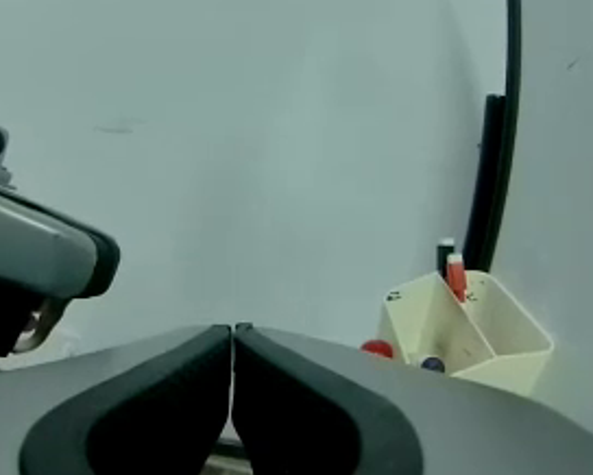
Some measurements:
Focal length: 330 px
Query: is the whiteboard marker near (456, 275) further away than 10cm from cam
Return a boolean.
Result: true
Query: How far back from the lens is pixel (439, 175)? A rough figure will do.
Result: about 70cm
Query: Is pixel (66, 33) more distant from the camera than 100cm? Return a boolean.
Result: false
